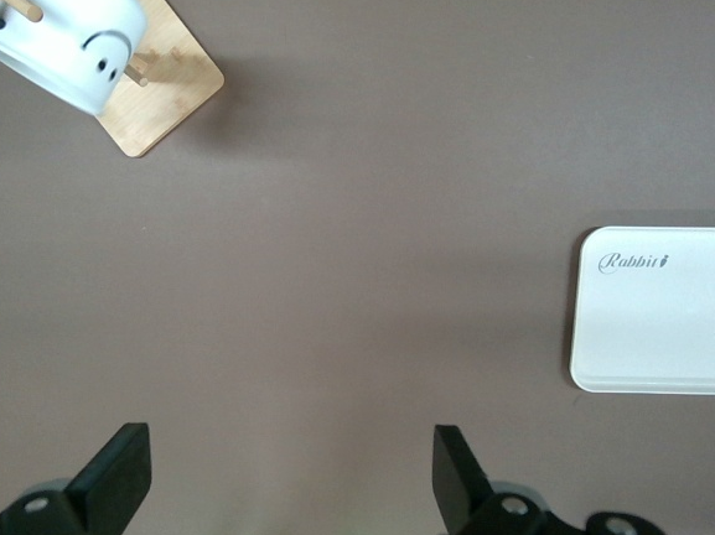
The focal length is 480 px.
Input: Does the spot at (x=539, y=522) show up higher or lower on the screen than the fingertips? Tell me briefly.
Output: In the photo, the spot at (x=539, y=522) appears lower than the fingertips.
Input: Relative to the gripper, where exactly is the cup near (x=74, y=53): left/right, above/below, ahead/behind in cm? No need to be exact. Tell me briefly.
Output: Estimate: 16 cm left, 19 cm up and 17 cm forward.
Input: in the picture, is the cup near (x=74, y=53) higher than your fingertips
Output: Yes.
